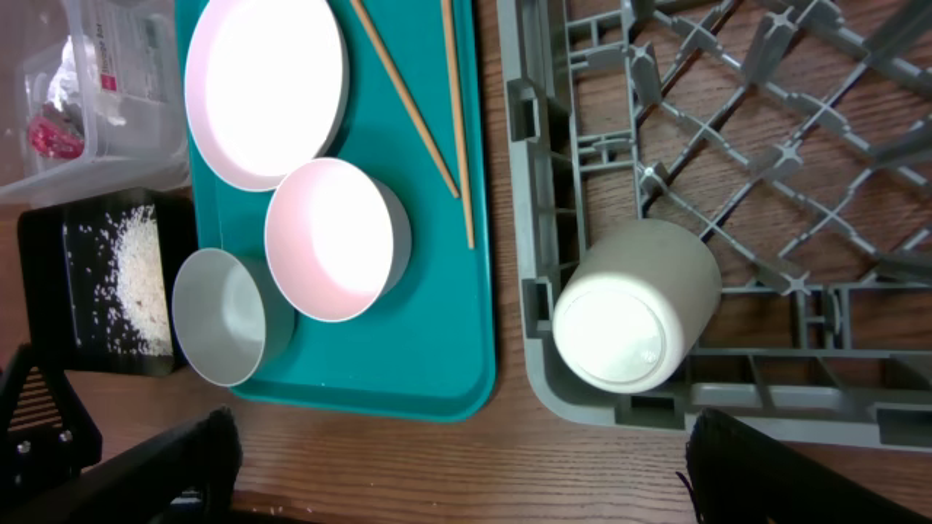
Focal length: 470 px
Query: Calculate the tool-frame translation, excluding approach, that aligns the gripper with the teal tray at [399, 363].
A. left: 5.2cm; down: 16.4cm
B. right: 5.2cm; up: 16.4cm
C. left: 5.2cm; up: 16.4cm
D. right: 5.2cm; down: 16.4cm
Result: A
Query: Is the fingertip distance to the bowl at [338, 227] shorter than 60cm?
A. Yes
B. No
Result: A
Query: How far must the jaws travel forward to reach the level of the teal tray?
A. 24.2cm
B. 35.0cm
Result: A
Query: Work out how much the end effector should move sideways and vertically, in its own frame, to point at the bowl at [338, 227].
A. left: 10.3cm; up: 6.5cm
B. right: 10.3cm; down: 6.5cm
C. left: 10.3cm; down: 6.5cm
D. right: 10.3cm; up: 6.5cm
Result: C
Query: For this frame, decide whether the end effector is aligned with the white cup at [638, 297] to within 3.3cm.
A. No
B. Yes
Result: A
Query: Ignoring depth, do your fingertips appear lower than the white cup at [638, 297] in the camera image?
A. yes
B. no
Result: A
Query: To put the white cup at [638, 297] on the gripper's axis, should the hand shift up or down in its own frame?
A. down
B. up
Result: A
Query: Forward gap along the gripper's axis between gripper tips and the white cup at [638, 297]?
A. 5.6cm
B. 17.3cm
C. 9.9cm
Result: C
